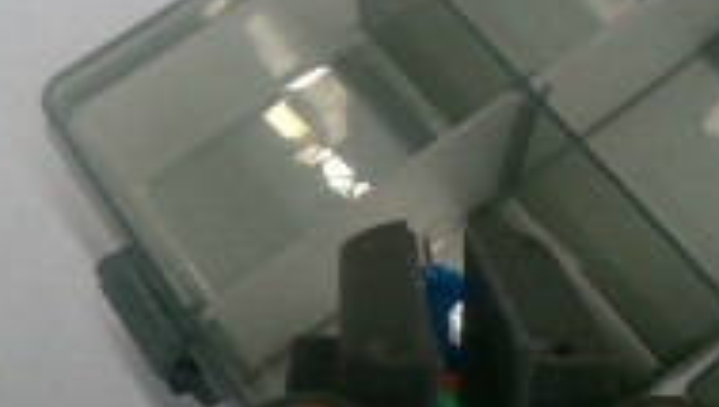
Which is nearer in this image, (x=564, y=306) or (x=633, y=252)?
(x=564, y=306)

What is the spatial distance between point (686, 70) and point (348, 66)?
0.072m

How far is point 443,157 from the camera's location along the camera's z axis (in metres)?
0.130

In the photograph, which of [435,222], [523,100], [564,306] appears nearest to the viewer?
[564,306]

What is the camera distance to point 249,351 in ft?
0.469

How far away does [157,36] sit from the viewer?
0.142 meters

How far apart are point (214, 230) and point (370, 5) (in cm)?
5.5

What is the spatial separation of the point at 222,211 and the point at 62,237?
0.034m

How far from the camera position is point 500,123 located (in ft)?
0.440

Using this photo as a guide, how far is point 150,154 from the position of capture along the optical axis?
0.168 meters

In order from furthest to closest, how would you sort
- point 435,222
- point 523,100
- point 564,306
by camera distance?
point 435,222
point 523,100
point 564,306

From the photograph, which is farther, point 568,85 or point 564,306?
point 568,85

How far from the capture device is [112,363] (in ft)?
0.526

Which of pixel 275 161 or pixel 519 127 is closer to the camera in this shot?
pixel 519 127

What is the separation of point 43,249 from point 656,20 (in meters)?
0.126

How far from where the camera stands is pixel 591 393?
0.072m

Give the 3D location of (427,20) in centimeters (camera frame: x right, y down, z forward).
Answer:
(1.2, -3.2, 15.0)

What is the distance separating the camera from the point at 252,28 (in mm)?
157

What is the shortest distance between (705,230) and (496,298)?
0.096m

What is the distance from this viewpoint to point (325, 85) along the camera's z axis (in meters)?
0.179

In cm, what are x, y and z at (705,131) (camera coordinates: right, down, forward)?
(7.2, -1.5, 17.2)

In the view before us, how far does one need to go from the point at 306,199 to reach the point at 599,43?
6.6 centimetres

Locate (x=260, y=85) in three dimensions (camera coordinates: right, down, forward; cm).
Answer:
(-2.1, -2.4, 17.4)
